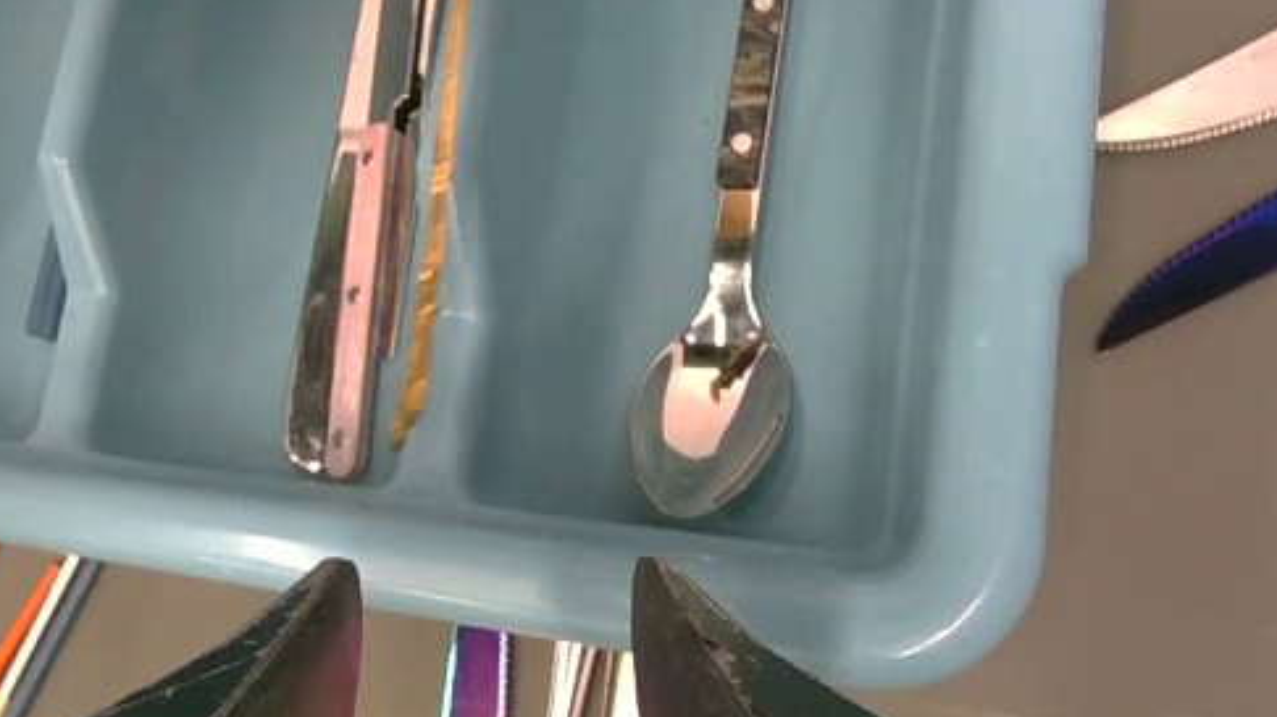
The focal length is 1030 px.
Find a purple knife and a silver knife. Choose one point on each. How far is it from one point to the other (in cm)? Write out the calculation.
Purple knife: at (1228, 245), depth ≈ 26.2 cm
Silver knife: at (1228, 77), depth ≈ 26.9 cm
Difference in the image plane ≈ 4.6 cm
Depth difference = 26.9 - 26.2 = 0.7 cm
Total distance = √(difference in the image plane² + depth difference²) = √(4.6² + 0.7²) = 4.7 cm
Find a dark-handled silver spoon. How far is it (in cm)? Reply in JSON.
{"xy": [718, 392], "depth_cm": 26.9}
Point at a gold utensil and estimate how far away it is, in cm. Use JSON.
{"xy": [432, 274], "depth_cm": 26.8}
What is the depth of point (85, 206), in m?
0.298
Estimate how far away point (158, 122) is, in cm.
31.6
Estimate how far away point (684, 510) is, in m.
0.265
